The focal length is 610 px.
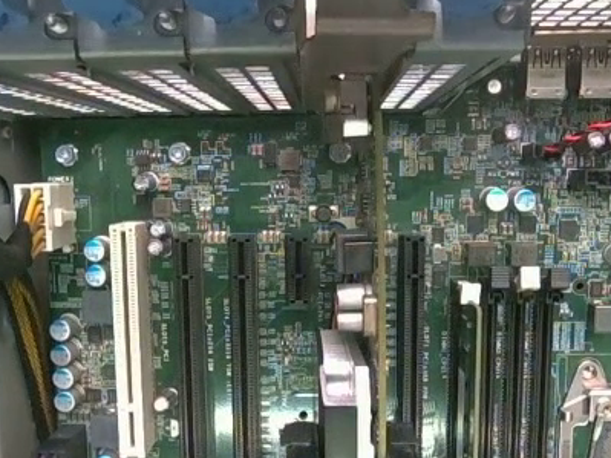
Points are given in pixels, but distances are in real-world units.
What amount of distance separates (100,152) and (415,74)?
13.4 cm

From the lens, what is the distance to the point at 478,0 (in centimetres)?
10.0

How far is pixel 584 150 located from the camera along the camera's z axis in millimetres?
213

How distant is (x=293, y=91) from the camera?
16.5 centimetres

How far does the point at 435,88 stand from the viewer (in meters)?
0.159

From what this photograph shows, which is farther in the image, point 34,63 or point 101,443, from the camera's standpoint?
point 101,443

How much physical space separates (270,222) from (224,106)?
48 mm

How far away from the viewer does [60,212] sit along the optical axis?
0.210m

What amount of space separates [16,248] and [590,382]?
0.205m

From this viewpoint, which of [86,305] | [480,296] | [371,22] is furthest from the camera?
[86,305]

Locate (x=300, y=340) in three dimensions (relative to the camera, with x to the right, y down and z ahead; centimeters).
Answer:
(-0.2, 4.3, 22.9)

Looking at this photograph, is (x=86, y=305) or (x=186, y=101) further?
(x=86, y=305)

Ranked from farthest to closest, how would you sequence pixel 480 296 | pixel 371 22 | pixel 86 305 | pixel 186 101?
pixel 86 305 > pixel 480 296 > pixel 186 101 > pixel 371 22

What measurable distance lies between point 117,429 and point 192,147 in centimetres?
11.2

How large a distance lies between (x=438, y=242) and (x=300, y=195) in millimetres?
54

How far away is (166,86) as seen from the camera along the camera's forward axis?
15.2cm

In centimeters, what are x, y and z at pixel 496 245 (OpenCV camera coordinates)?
(7.1, 0.6, 22.1)

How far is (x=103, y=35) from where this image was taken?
113 millimetres

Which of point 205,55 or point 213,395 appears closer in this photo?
point 205,55

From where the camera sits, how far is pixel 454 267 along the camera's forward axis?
22.4 centimetres

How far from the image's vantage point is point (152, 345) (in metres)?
0.228

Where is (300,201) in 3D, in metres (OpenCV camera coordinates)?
(-0.002, -0.010, 0.224)

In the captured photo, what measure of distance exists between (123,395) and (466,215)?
0.466 feet
